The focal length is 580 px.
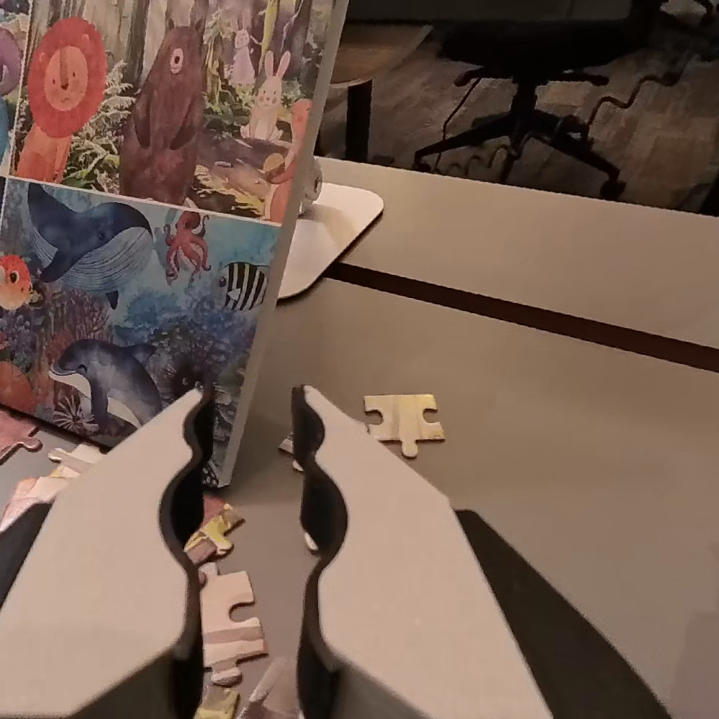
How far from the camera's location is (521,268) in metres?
0.401

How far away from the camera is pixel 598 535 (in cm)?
24.0

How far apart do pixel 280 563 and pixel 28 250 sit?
0.638ft

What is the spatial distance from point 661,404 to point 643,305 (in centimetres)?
8.6

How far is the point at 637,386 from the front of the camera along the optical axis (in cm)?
31.3

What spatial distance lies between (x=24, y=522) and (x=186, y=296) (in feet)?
0.573

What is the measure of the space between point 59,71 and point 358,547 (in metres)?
0.279

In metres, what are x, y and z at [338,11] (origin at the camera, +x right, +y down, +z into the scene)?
(-0.011, -0.125, 0.237)

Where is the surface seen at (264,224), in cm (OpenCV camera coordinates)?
(-4.0, -5.1, 23.6)

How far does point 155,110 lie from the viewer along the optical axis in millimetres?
252

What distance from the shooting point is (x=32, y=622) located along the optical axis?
63 mm

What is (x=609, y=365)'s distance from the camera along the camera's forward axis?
0.326 metres

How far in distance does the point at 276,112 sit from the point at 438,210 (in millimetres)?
246

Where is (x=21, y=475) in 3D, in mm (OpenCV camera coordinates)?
(-158, 54, 241)

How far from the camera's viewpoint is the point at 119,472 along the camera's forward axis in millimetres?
93

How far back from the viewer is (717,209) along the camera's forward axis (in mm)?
1800

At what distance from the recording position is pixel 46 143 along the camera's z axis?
268 mm
